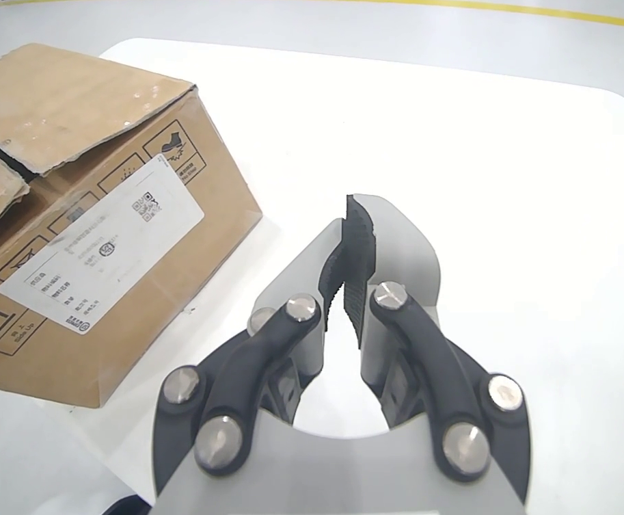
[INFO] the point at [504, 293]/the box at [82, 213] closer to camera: the box at [82, 213]
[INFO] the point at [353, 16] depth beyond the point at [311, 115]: 131.8 cm
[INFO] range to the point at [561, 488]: 21.0 cm
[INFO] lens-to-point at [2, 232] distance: 20.7 cm
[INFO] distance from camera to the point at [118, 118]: 23.8 cm
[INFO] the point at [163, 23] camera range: 219.8 cm
